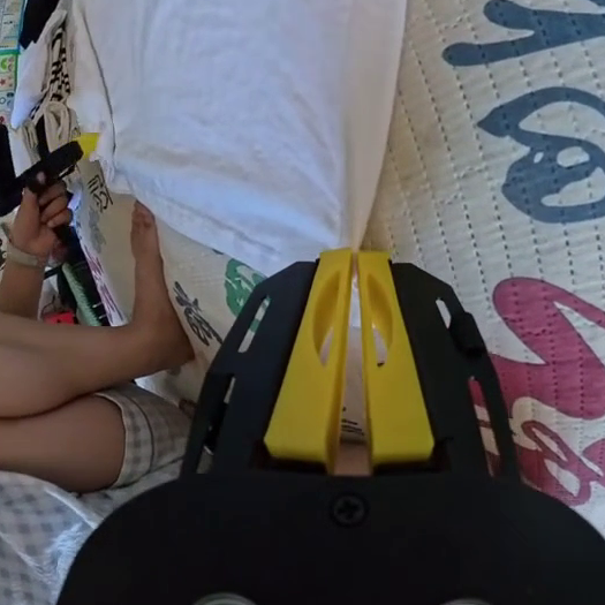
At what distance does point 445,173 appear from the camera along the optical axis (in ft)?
0.40

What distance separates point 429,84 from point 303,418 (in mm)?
134

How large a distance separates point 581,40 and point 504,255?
97 mm

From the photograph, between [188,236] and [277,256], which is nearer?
[277,256]

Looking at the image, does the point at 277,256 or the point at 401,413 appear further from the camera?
the point at 277,256

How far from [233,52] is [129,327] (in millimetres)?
356

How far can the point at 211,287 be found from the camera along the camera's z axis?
286 millimetres

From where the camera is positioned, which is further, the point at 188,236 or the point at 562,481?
the point at 188,236

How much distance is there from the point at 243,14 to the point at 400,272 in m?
0.19

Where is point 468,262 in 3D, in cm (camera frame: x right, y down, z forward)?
(7.5, -1.7, 13.3)

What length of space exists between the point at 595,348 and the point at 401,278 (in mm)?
107

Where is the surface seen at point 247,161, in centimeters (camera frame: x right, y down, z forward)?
(-3.8, -9.0, 19.7)

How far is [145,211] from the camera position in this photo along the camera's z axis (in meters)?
0.37

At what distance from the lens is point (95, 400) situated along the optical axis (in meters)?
0.35

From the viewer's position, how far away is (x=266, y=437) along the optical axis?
0.07 metres

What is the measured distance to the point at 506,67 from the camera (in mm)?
87

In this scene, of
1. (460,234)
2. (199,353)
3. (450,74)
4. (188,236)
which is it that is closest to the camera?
(450,74)

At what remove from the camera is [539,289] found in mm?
117

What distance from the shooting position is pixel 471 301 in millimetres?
140

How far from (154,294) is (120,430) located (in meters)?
0.17

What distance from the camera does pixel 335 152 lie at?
0.499ft

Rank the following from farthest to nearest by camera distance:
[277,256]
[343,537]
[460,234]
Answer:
[277,256]
[460,234]
[343,537]

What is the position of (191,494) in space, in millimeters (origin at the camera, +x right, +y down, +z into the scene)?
(-21, 35, 53)
